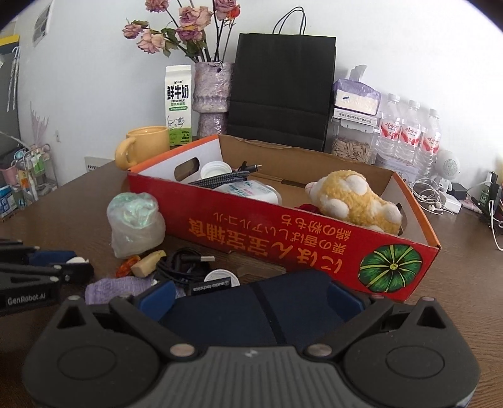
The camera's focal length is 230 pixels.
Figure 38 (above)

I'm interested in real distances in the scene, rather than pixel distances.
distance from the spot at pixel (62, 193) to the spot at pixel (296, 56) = 0.587 metres
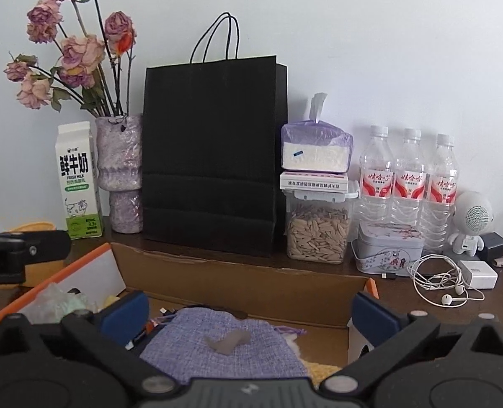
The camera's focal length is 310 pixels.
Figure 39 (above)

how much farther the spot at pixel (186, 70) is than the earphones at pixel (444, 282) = 0.096 metres
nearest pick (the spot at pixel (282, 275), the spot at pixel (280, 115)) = the spot at pixel (282, 275)
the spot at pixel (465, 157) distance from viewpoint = 0.488 metres
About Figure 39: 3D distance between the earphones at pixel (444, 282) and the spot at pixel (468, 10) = 0.519 metres
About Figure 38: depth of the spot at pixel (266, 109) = 0.527 metres
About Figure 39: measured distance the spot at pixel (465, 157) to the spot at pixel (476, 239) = 0.157 metres
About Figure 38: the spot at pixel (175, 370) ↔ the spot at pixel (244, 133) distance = 0.602 metres
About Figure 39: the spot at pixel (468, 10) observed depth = 0.407 metres
